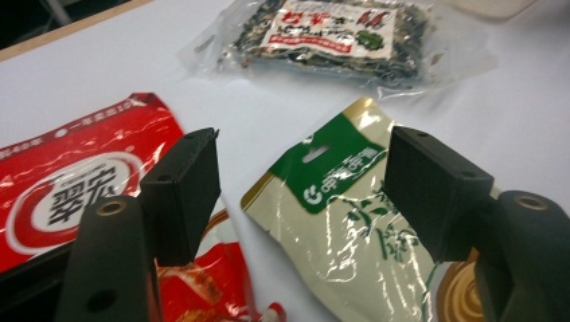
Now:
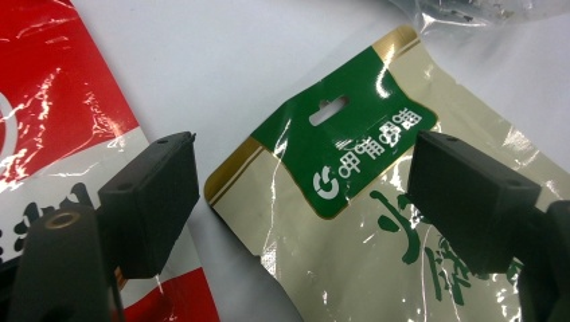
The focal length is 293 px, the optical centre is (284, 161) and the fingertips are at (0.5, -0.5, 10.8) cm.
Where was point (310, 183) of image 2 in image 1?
[302, 195]
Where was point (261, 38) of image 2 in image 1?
[274, 115]
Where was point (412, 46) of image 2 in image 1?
[371, 109]
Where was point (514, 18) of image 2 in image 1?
[443, 83]
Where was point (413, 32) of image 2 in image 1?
[371, 101]
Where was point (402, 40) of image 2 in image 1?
[364, 106]
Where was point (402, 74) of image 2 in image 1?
[365, 127]
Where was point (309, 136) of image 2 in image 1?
[302, 168]
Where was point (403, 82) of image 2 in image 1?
[366, 132]
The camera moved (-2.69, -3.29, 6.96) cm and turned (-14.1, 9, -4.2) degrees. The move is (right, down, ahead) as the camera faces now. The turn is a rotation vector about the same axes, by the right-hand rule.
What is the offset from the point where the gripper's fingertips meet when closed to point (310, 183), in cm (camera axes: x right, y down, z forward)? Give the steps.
Same point in image 1: (302, 195)
Lens distortion: small
Without the rotation = (302, 195) rotated by (14.1, -9, 4.2) degrees = (256, 122)
Shift in y = 122 − 183 = -61 px
Pixels from centre = 122 − 161 = -39 px
Depth = (focal length × move down − pixels from centre × move ahead) ÷ shift = (293 × (-3.29) − (-39) × 6.96) ÷ (-61) = (-963.97 − (-271.44)) ÷ (-61) = -692.53 ÷ (-61) = 11.4 cm
Right of the camera = (x − centre x) × depth ÷ focal length = (310 − 284) × 11.4 ÷ 293 = 1.0 cm
Down from the camera = (y − centre y) × depth ÷ focal length = (183 − 161) × 11.4 ÷ 293 = 0.9 cm
Offset = (right, down, depth) − fingertips = (1.0, 0.9, 11.4) − (0.5, -0.5, 10.8) = (0.5, 1.4, 0.6) cm
Is that point where the fingertips would close? maybe
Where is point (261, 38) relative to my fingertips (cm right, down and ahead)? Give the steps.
Same point in image 1: (274, 115)
Lens distortion: small
Without the rotation = (274, 115) rotated by (14.1, -9, 4.2) degrees = (231, 32)
Shift in x = 231 − 261 = -30 px
Pixels from centre = 231 − 284 = -53 px
Depth = (focal length × move right − pixels from centre × move ahead) ÷ shift = (293 × (-2.69) − (-53) × 6.96) ÷ (-30) = (-788.17 − (-368.88)) ÷ (-30) = -419.29 ÷ (-30) = 14.0 cm
Right of the camera = (x − centre x) × depth ÷ focal length = (261 − 284) × 14.0 ÷ 293 = -1.1 cm
Down from the camera = (y − centre y) × depth ÷ focal length = (38 − 161) × 14.0 ÷ 293 = -5.9 cm
Offset = (right, down, depth) − fingertips = (-1.1, -5.9, 14.0) − (0.5, -0.5, 10.8) = (-1.6, -5.4, 3.2) cm
Is that point where the fingertips would close? no
